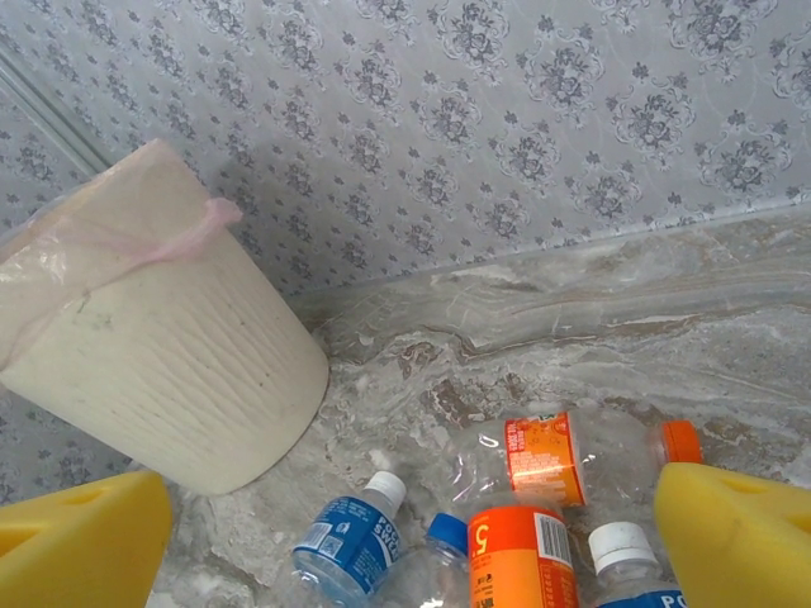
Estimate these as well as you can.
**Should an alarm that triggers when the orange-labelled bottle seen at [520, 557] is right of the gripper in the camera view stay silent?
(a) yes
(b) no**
b

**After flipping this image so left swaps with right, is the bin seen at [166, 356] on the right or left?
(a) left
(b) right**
b

